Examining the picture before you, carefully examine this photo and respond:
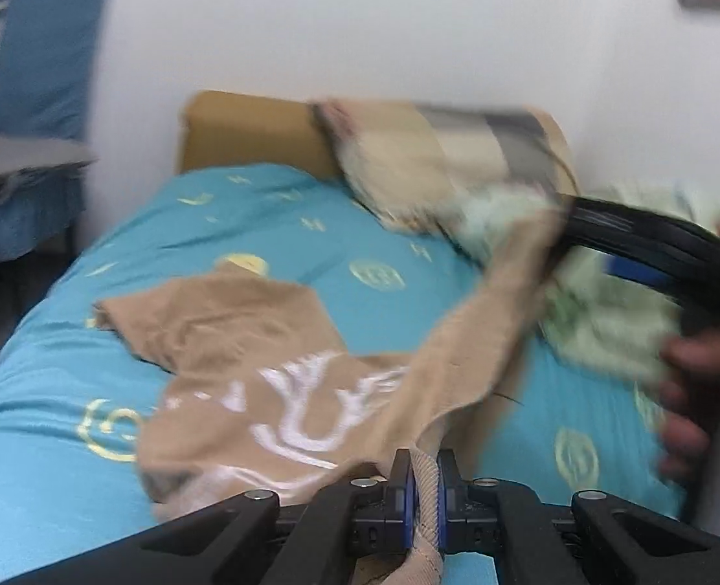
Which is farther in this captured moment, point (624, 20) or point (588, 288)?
point (624, 20)

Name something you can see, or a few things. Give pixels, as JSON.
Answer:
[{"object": "tan shirt", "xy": [266, 373]}, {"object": "bed", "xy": [0, 386]}]

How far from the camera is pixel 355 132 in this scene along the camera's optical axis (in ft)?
3.256

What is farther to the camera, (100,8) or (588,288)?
(100,8)

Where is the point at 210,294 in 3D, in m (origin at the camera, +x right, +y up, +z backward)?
(-0.145, 0.000, -0.451)

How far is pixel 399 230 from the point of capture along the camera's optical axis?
31.63 inches

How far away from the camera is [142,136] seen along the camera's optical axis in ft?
3.958

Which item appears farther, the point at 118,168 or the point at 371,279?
the point at 118,168

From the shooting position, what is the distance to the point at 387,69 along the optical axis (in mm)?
1222

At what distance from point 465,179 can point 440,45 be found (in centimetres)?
48.7

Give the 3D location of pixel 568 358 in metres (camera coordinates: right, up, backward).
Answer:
(0.241, -0.074, -0.518)

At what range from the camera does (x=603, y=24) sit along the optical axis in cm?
116.3

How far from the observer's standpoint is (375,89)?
48.80 inches

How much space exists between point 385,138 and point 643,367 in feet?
2.338

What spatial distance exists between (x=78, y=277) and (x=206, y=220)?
225 mm

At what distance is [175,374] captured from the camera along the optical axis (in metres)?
0.360

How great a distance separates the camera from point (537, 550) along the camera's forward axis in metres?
0.066

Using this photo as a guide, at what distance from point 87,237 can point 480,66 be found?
4.115 feet
